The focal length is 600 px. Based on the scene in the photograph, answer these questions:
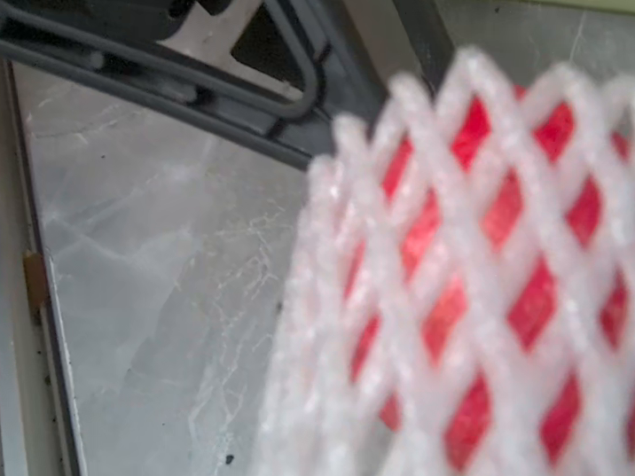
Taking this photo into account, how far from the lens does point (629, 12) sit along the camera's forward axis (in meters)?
0.23

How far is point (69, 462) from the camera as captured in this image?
0.782ft

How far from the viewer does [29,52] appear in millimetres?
116

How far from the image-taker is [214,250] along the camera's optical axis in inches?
10.31

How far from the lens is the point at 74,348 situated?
0.27 meters

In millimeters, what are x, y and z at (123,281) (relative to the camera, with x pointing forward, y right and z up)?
(274, -76, -17)

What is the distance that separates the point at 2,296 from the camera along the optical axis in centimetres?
30.4

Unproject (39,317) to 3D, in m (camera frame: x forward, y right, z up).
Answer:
(0.285, -0.111, -0.031)

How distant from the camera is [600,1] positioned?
23.5 centimetres

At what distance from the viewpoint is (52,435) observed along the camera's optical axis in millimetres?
250

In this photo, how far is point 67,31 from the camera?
4.48 inches

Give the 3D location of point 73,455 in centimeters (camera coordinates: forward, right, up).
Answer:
(23.9, -8.2, -7.2)
